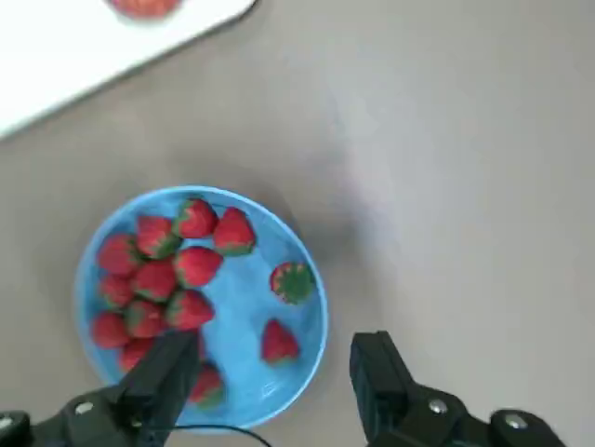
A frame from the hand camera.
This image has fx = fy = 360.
The distance from the camera to the point at 235,260 is 28.7 cm.
Looking through the camera, the point at 526,341 is about 28.0 cm away.
The point at 231,268 is at a depth of 28.9 cm.
The actual distance between the blue bowl @ 249,303 and the point at 22,404 is close to 24.7 cm.
Measured in 3D, the distance from the point at 514,277 to the point at 231,268 is 22.0 cm.
The segment joining the point at 582,69 and the point at 526,341 has a length of 20.2 cm.
